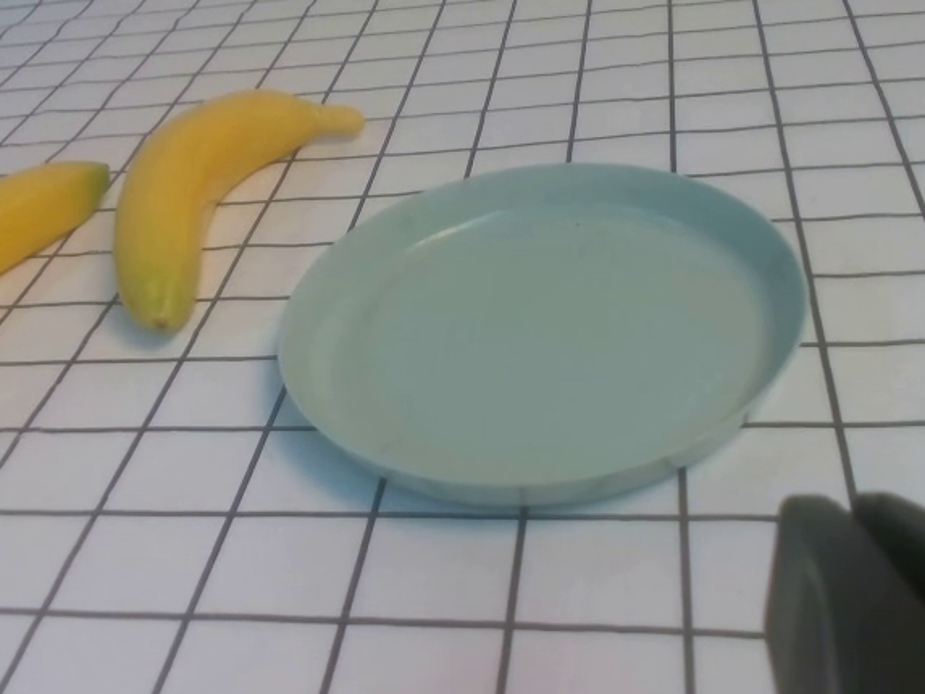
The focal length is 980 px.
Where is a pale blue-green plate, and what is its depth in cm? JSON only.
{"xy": [536, 334], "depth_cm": 36.9}
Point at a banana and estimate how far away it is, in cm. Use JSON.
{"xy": [184, 167], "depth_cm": 43.7}
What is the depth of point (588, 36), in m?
0.584
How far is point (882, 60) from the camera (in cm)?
50.8
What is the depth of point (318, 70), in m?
0.605
